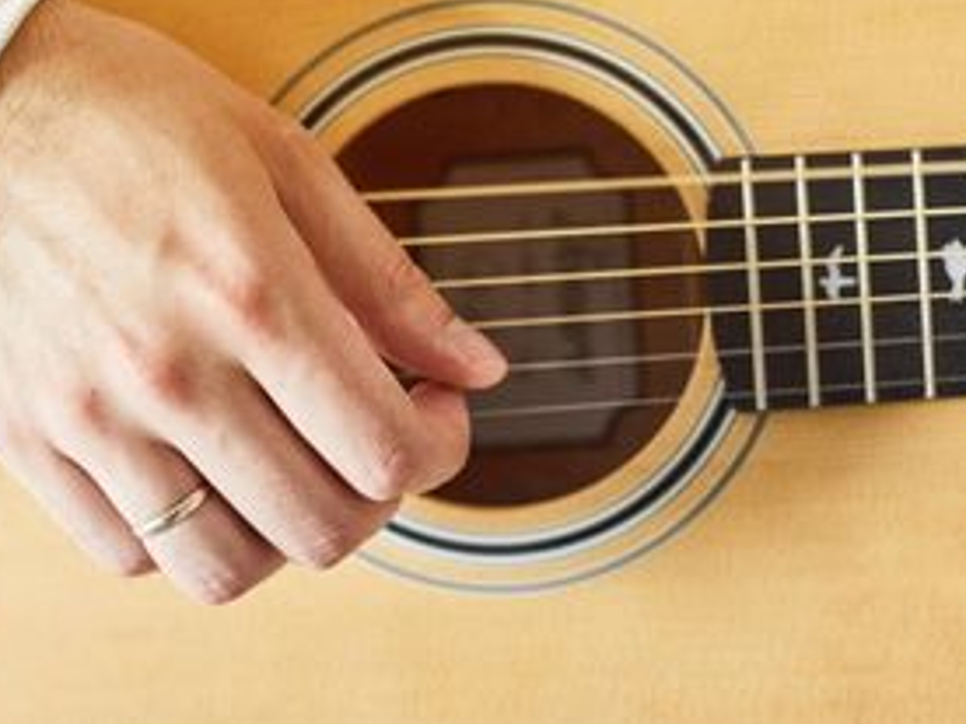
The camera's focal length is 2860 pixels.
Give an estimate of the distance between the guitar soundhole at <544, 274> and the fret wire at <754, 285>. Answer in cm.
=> 5.2 centimeters
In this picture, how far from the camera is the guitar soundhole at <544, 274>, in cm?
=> 68.7 centimeters
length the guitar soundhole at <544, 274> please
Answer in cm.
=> 9.7 centimeters
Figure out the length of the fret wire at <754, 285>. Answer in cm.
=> 5.8 centimeters
